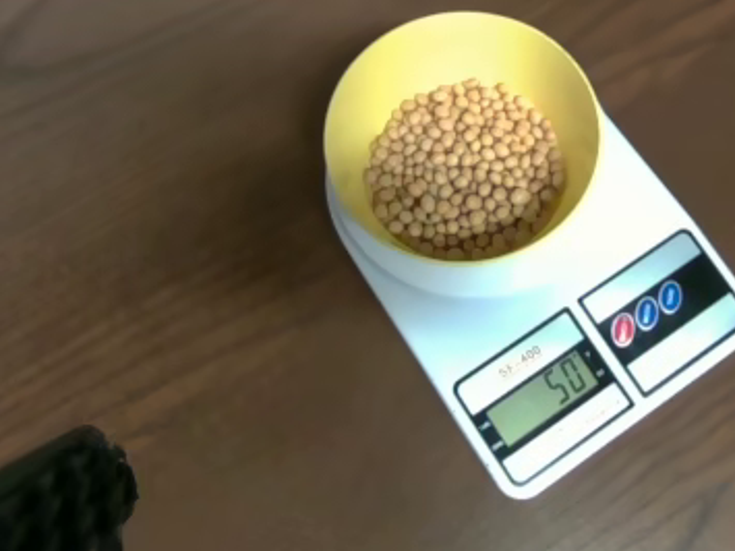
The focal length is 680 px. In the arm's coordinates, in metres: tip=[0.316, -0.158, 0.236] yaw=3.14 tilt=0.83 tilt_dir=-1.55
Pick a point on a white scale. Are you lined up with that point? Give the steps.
White scale: pixel (555, 361)
Going straight down, the gripper lands at: (461, 480)
Error right in the image: about 0.045 m
Error up in the image: about 0.053 m
Image right, in the arm's axes = (cos(yaw), sin(yaw)) = (cos(3.14), sin(3.14)) = (-1.000, 0.002)
Image up, in the arm's axes = (-sin(yaw), cos(yaw)) = (-0.002, -1.000)
Move = error right * image right + error up * image up = 0.045 * (-1.000, 0.002) + 0.053 * (-0.002, -1.000) = (-0.045, -0.053) m
New position = tip + move = (0.316, -0.158) + (-0.045, -0.053) = (0.271, -0.211) m
Distance to move = sqrt((-0.045)^2 + (-0.053)^2) = 0.070 m
Lined up (within 0.02 m)? 0.070 >= 0.02, so no
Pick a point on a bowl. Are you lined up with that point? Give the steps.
Bowl: pixel (450, 48)
Going straight down, the gripper lands at: (461, 480)
Error right in the image: about -0.005 m
Error up in the image: about 0.193 m
Image right, in the arm's axes = (cos(yaw), sin(yaw)) = (cos(3.14), sin(3.14)) = (-1.000, 0.002)
Image up, in the arm's axes = (-sin(yaw), cos(yaw)) = (-0.002, -1.000)
Move = error right * image right + error up * image up = -0.005 * (-1.000, 0.002) + 0.193 * (-0.002, -1.000) = (0.005, -0.193) m
New position = tip + move = (0.316, -0.158) + (0.005, -0.193) = (0.321, -0.351) m
Distance to move = sqrt(0.005^2 + (-0.193)^2) = 0.193 m
Lined up (within 0.02 m)? 0.193 >= 0.02, so no
